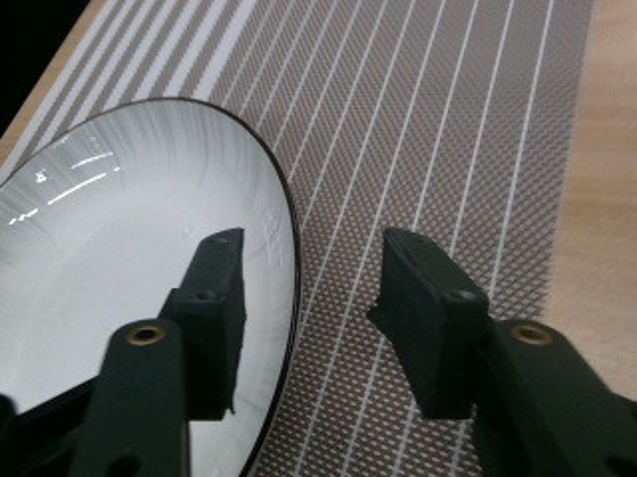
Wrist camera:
pixel [558, 195] distance from viewpoint - 13 cm.
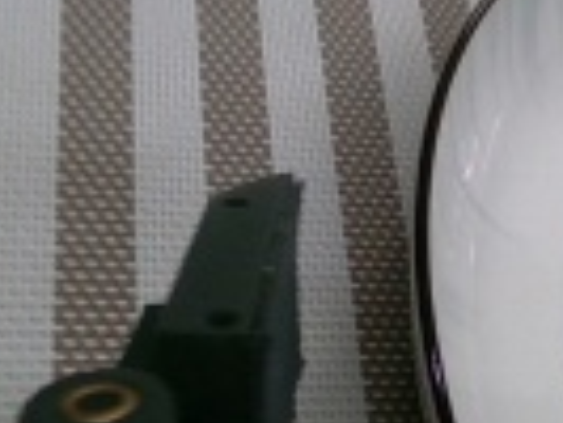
pixel [450, 19] distance from viewpoint - 18 cm.
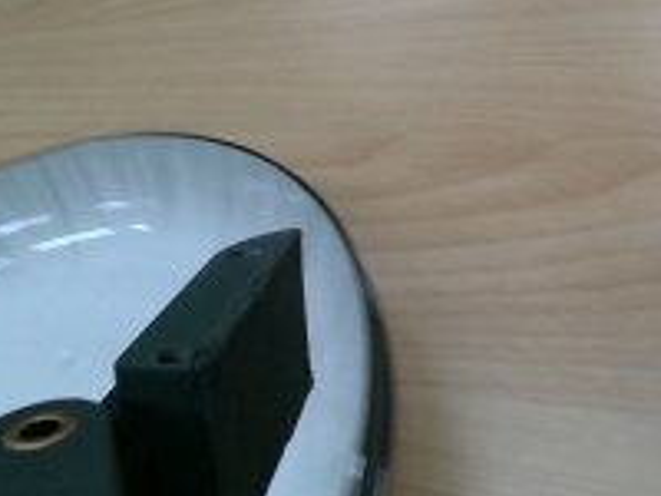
pixel [421, 467] distance from viewpoint - 16 cm.
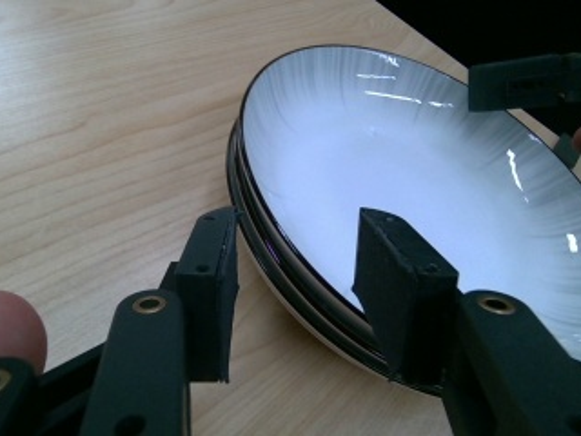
pixel [411, 260] distance from viewpoint - 8 cm.
